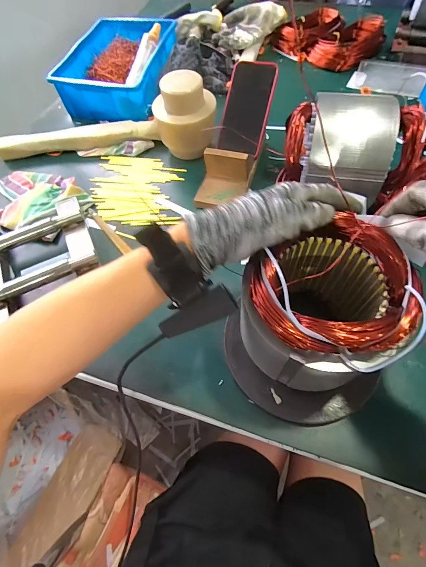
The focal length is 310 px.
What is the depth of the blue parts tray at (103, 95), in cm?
70.7
